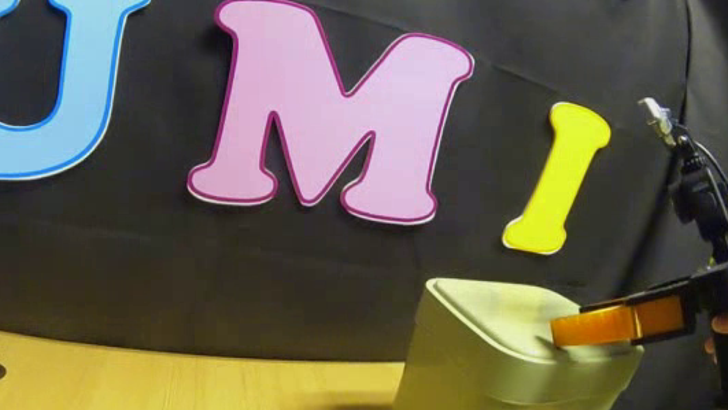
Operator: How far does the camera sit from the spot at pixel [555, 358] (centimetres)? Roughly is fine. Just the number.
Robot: 30
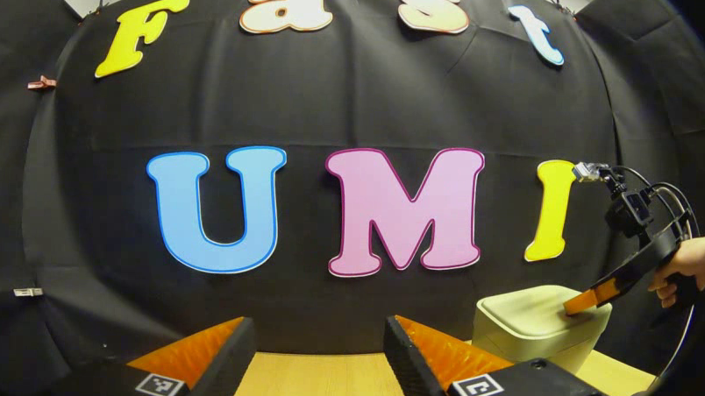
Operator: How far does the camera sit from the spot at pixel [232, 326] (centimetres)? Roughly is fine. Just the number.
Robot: 12
